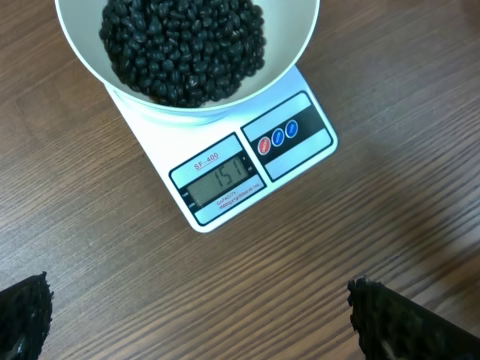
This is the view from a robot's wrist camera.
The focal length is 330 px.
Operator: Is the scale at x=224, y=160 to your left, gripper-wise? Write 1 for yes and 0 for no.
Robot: 0
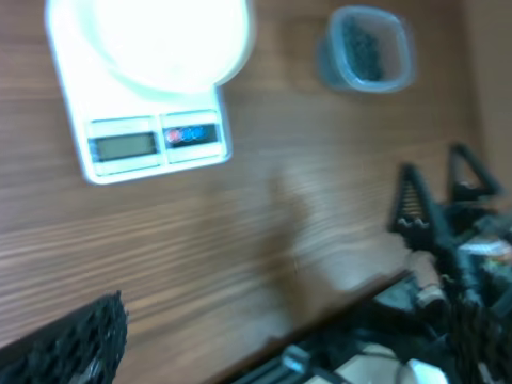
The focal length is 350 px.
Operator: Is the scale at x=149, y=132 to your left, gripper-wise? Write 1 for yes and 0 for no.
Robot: 1
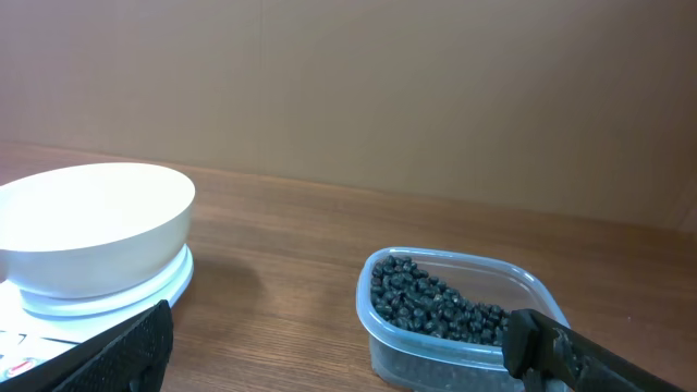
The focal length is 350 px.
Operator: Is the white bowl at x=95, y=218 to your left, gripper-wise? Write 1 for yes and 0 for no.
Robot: 1
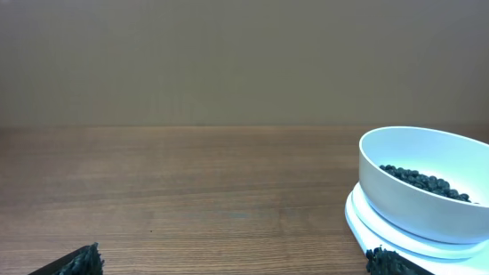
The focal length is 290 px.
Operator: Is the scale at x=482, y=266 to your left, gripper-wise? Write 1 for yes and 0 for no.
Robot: 0
